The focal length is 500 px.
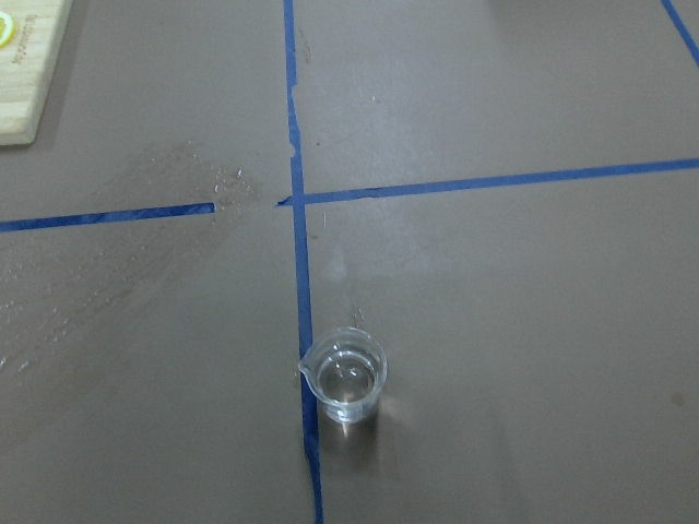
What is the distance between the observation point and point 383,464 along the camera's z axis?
0.335 meters

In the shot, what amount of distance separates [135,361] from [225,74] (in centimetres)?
31.4

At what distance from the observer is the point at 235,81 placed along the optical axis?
1.726 feet

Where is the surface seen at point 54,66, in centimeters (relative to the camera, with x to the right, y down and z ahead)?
(-30.9, -20.2, 52.3)

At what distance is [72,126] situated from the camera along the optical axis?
0.495m

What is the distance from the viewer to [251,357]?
0.374 metres

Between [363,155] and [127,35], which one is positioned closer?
[363,155]

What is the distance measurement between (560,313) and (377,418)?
163 millimetres

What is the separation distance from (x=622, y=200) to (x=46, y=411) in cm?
48.6

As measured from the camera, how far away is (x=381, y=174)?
18.11 inches

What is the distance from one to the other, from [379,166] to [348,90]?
10.6cm

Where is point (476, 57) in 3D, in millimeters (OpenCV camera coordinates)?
(134, -216, 537)

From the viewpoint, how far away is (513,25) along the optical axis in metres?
0.563

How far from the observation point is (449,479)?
329mm

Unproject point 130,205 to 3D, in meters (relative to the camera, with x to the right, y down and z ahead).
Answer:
(-0.195, -0.048, 0.447)

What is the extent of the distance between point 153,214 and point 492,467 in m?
0.337

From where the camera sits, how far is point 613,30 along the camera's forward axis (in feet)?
1.825

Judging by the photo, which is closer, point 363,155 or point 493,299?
point 493,299

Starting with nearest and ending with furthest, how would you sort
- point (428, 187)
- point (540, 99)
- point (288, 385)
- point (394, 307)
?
point (288, 385) < point (394, 307) < point (428, 187) < point (540, 99)

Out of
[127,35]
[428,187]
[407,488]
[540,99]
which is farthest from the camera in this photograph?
[127,35]

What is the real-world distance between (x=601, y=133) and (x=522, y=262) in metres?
0.172

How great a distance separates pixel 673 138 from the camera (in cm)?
47.5
